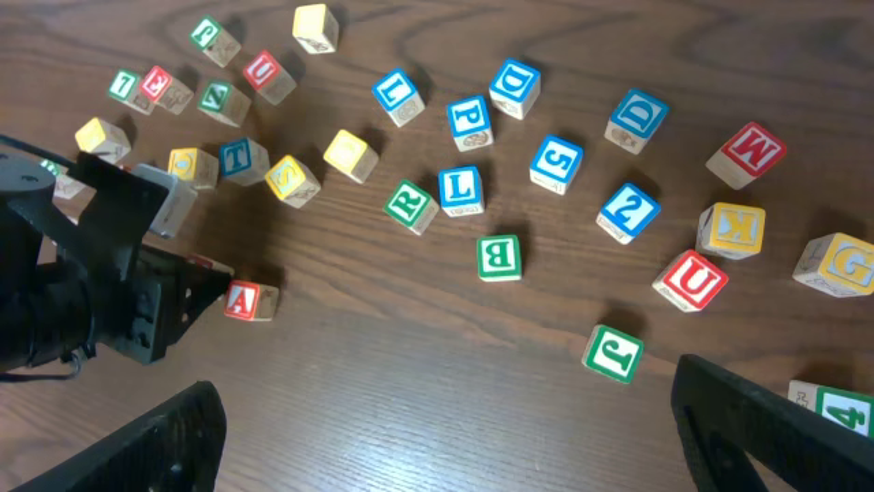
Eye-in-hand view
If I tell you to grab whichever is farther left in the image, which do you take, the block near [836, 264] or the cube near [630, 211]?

the cube

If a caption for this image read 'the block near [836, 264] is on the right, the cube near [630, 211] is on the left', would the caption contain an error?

no

